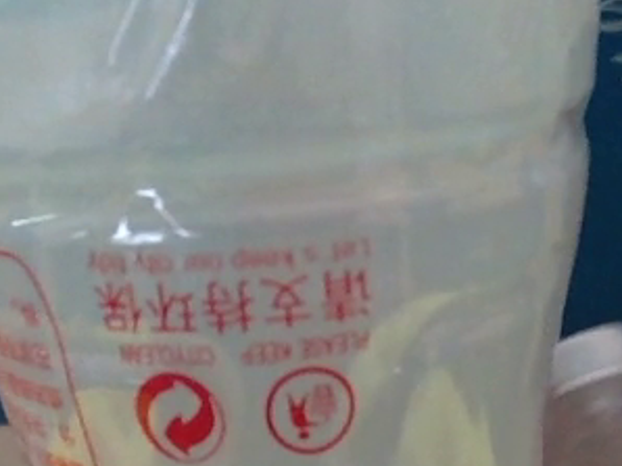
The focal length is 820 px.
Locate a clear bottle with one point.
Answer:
[268, 272]

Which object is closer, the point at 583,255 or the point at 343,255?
the point at 343,255

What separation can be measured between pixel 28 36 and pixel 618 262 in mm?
479

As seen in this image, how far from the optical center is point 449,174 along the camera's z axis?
0.067 metres

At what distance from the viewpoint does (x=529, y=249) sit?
0.072 m

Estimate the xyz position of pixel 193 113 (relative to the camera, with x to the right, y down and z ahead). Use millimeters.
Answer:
(-9, -9, 61)

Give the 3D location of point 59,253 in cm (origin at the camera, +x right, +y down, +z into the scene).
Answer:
(-1.9, 0.2, 6.3)

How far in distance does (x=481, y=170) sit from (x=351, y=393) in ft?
0.070

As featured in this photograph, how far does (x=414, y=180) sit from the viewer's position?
0.213ft

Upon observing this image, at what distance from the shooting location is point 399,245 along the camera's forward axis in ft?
0.212

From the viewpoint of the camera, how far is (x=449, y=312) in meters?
0.067

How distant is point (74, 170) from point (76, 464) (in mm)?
24

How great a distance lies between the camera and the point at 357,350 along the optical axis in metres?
0.064

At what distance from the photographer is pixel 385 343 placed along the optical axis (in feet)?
0.211

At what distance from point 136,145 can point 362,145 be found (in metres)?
0.017

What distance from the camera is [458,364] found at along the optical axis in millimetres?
68

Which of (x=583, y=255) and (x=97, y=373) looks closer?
(x=97, y=373)
